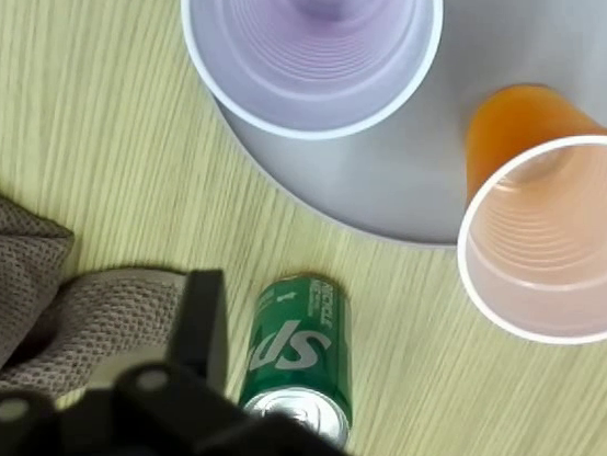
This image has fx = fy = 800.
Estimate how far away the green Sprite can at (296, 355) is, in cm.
41.2
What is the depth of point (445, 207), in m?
0.435
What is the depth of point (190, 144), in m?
0.438
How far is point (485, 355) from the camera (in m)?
0.483
